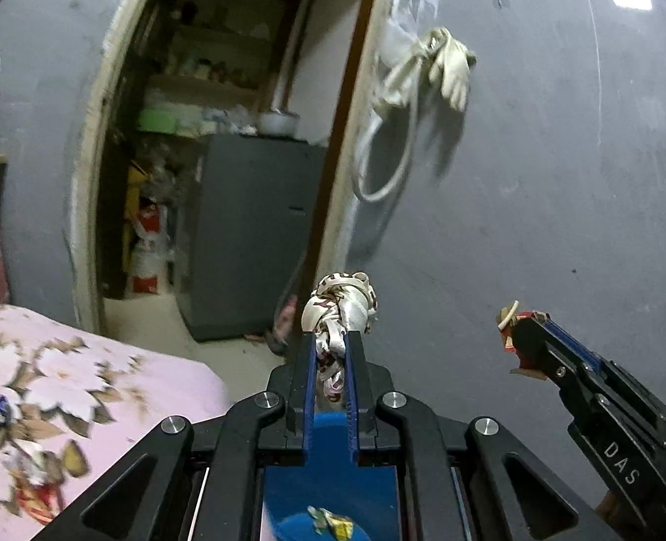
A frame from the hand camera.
Input: Relative to the camera, is pixel (399,207) farther off than pixel (497,241)?
Output: Yes
Input: Relative to the camera, is pixel (466,377) farther off than the crumpled white-and-brown printed wrapper at (342,306)?
Output: Yes
Input: Relative to the camera, is pixel (190,233) farther off than pixel (400,341)?
Output: Yes
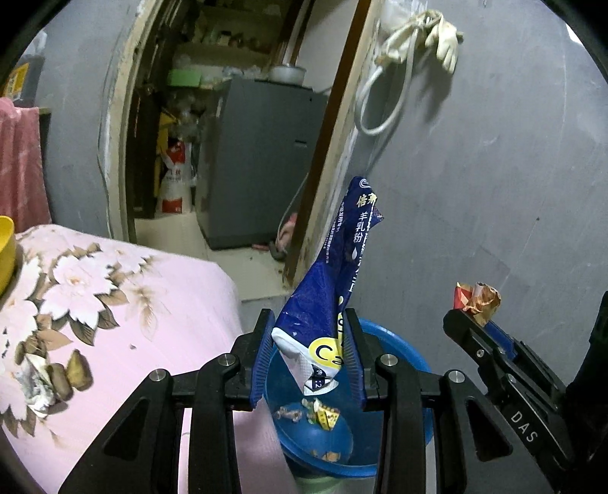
Input: Relative to the camera, is pixel (316,61) farther off than the blue sachet at (330,274)?
Output: Yes
Input: Relative to the camera, is pixel (160,223) farther off than pixel (317,443)?
Output: Yes
Input: Relative to the camera, is pixel (219,155) farther off than pixel (146,360)?
Output: Yes
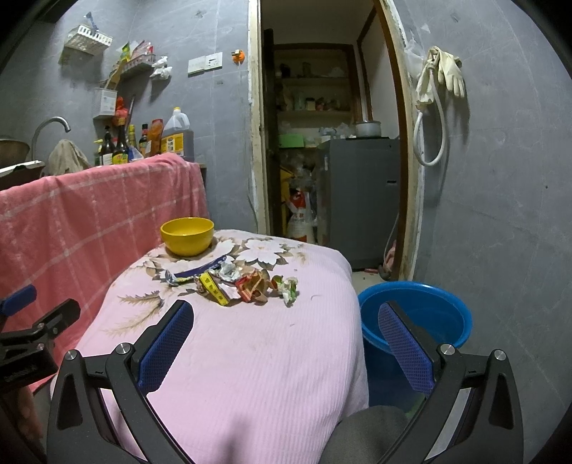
Input: Relative to the camera, is the blue bucket at (418,314) farther off than pixel (225,177)?
Output: No
Input: Relative to the camera, is pixel (363,70) farther off than pixel (360,185)?
Output: Yes
Input: Relative to the camera, is pixel (213,123) farther off than pixel (304,321)?
Output: Yes
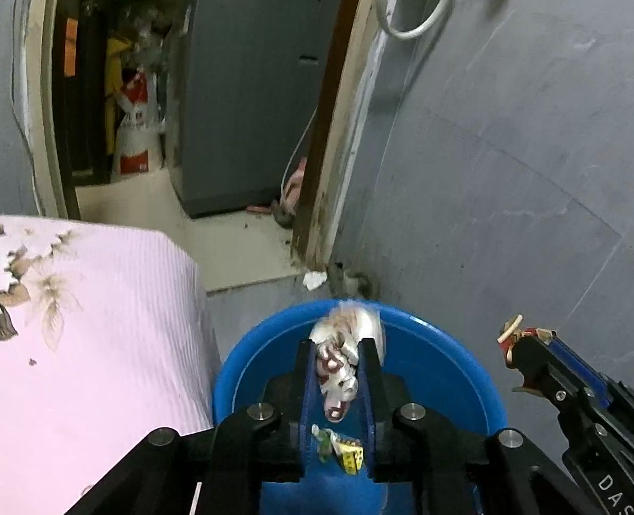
Input: Relative to the camera, is the doorway at (204,228) farther off than pixel (318,460)?
Output: Yes
Input: Relative to the camera, is the blue plastic basin at (457,386) farther off than the pink floral sheet at (83,312)?
Output: Yes
Input: Relative to the camera, is the grey wall at (568,175) farther off than pixel (98,71)?
Output: No
